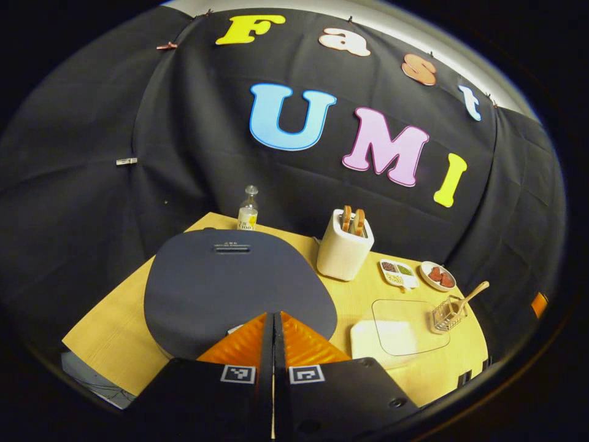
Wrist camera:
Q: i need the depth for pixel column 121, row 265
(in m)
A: 0.651
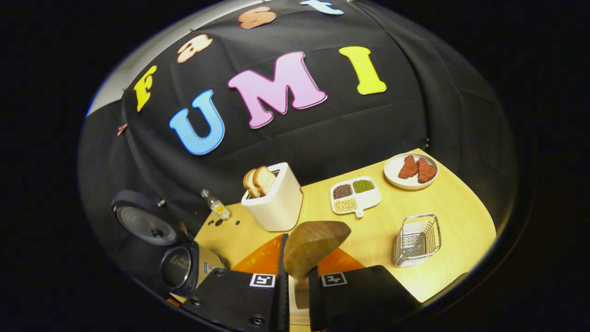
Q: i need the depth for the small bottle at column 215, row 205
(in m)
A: 0.578
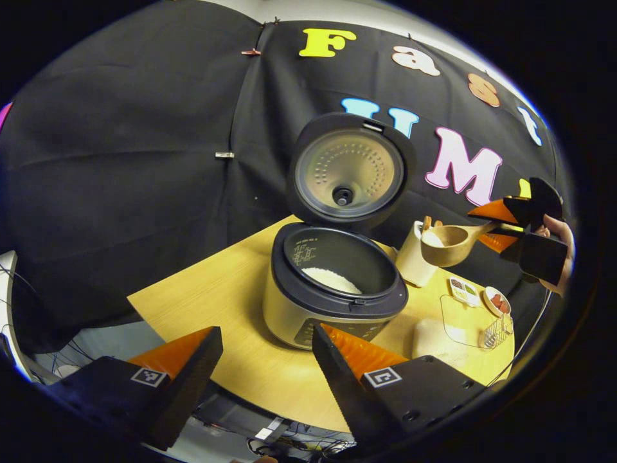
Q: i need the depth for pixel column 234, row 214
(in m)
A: 1.027
